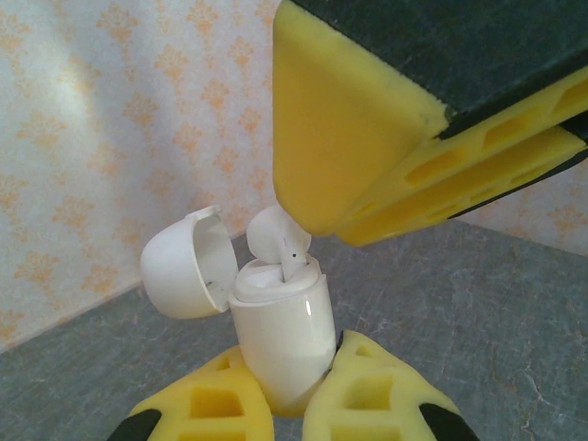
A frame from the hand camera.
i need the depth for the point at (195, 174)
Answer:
68.8 cm.
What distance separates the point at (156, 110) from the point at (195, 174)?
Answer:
13.3 cm.
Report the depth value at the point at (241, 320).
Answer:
7.9 cm.
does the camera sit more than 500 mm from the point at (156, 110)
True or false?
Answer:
True.
